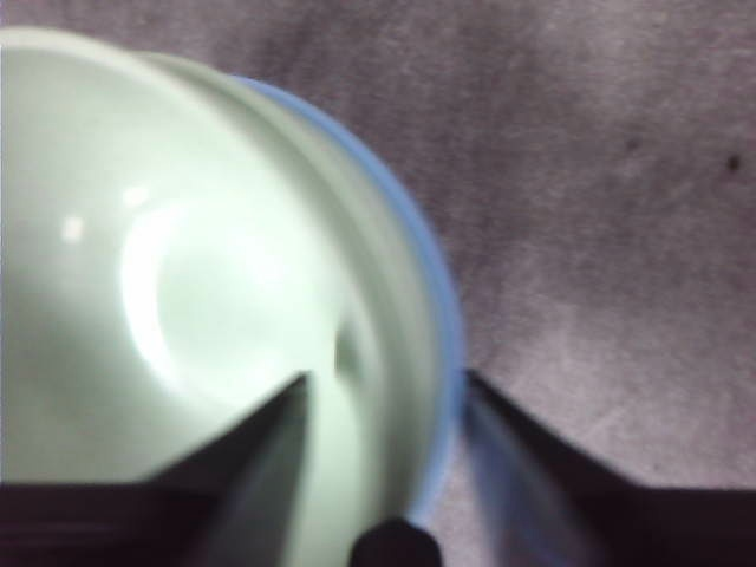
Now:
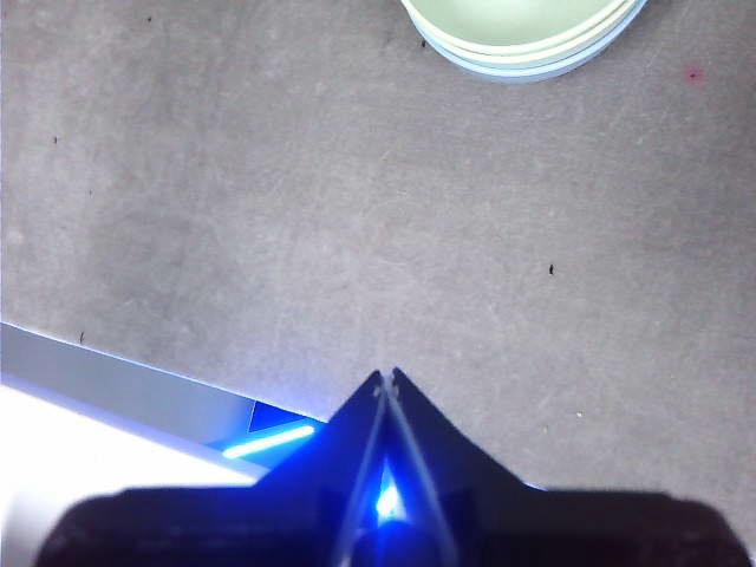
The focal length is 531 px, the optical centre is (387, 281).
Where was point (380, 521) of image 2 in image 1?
moved
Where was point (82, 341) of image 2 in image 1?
out of view
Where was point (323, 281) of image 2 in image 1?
out of view
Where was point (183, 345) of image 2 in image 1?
out of view
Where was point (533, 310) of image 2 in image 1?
out of view
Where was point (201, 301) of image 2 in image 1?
out of view
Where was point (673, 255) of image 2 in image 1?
out of view
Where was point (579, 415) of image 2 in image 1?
out of view
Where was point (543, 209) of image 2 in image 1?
out of view
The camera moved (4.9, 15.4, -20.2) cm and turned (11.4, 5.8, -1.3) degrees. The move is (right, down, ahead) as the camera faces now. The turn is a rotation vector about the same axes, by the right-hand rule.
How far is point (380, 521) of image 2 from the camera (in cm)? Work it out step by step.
Same point in image 1: it moved, so can't triangulate
Depth by eye ≈ 11.6 cm
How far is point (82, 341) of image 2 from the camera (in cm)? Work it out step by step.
Same point in image 1: out of view, so can't triangulate
Depth by eye ≈ 41.5 cm
